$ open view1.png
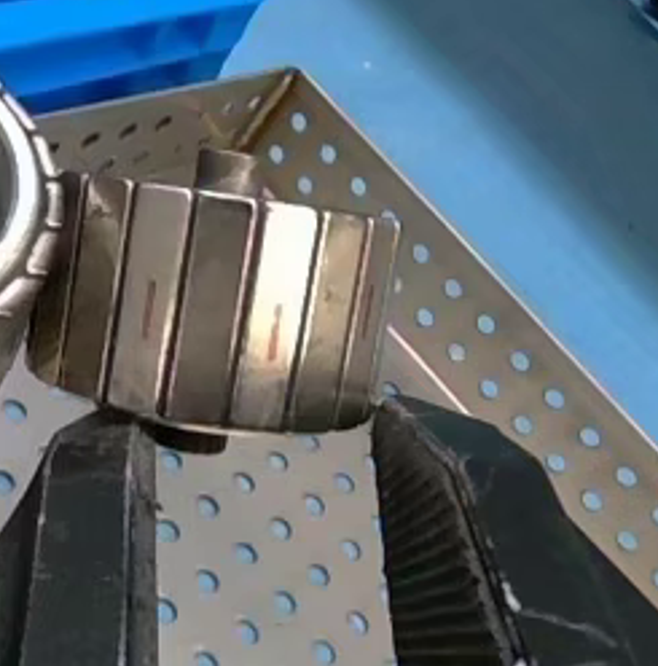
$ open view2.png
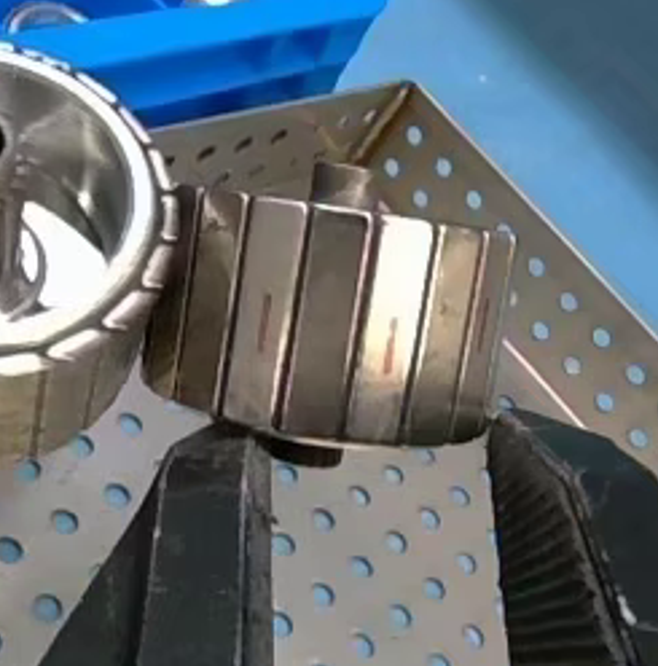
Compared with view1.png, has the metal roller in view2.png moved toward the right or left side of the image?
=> right
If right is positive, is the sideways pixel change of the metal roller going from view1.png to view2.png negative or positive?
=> positive
